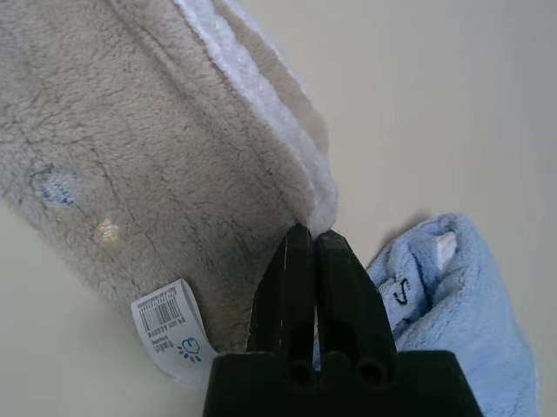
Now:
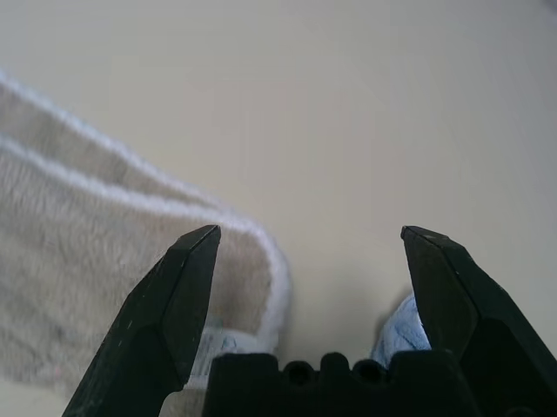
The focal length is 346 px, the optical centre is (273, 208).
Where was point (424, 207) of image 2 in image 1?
[469, 133]
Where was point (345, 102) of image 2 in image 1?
out of view
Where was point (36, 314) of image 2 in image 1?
[26, 89]
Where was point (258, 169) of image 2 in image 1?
[319, 19]
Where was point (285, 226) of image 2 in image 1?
[329, 96]
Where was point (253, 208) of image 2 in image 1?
[302, 63]
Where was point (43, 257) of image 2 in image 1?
[41, 21]
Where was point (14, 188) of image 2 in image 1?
out of view
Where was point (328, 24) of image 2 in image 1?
out of view
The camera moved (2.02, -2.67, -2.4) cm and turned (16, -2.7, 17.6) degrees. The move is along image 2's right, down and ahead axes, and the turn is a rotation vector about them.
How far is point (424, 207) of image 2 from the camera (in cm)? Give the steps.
In image 1: (469, 133)
Lens distortion: small
With the camera's turn undone = (469, 133) rotated by (-16, 2.7, -17.6) degrees = (465, 172)
Shift in x = 465 - 424 = 41 px
Pixels from centre = 465 - 273 = 192 px
Depth = (focal length * move right - pixels from centre * move ahead) / shift = (346 * 2.02 - 192 * (-2.4)) / 41 = (698.92 - (-460.8)) / 41 = 1159.72 / 41 = 28.3 cm
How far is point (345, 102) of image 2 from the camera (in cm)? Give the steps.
In image 1: out of view, so can't triangulate
Depth ≈ 30.0 cm
